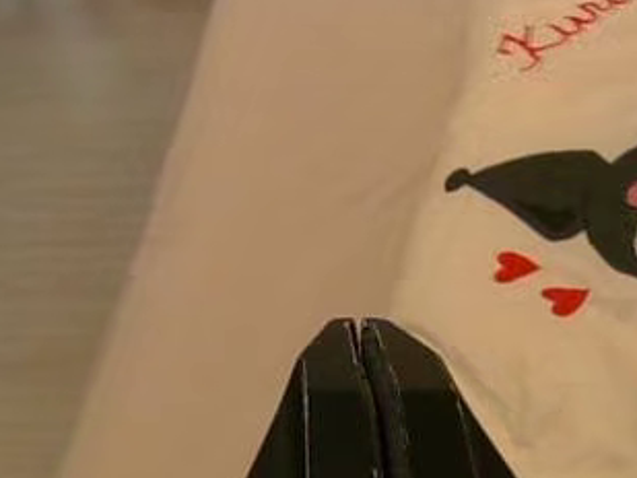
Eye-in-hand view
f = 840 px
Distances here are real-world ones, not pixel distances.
What is the direct line distance between pixel (281, 318) and pixel (217, 81)?
Answer: 28.8 centimeters
How far apart are pixel (485, 394) and pixel (324, 244) in real space, point to point?
Answer: 22.0 centimeters
How far is pixel (415, 454) to pixel (570, 363)?
Answer: 37.3 centimeters
What's the distance from my viewpoint to pixel (281, 318)?
Answer: 59.8 centimeters
Let me know the depth of pixel (415, 454).
Answer: 8.0 centimeters
